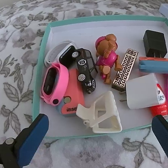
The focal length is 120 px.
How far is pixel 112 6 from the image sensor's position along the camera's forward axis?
0.309 m

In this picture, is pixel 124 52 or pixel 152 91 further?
pixel 124 52

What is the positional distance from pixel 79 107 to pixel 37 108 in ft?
0.207

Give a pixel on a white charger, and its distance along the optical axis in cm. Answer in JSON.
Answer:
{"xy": [141, 93], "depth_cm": 14.9}

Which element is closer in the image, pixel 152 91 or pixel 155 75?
pixel 152 91

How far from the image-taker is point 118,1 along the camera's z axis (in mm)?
327

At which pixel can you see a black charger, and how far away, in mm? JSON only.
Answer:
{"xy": [155, 44], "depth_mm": 193}

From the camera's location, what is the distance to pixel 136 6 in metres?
0.307

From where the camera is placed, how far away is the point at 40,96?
0.601 feet

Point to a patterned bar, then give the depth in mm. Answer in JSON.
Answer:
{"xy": [125, 69], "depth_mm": 187}

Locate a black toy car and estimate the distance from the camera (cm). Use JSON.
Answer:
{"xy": [86, 69], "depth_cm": 17.4}

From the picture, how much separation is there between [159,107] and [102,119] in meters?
0.089

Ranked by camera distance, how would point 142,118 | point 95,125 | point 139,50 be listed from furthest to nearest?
1. point 139,50
2. point 142,118
3. point 95,125

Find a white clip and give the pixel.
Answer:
[103, 113]

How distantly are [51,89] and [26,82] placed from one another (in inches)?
2.63

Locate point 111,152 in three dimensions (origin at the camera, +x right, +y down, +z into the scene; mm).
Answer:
(36, 94, 151)

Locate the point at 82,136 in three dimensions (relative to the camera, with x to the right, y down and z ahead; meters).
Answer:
(-0.003, 0.062, 0.137)

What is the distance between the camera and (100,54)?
7.83 inches

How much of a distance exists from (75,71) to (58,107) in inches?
2.35

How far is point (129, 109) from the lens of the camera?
0.570 ft

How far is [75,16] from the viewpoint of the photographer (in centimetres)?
29.5

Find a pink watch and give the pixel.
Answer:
[54, 83]

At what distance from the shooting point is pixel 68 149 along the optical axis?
0.521 ft
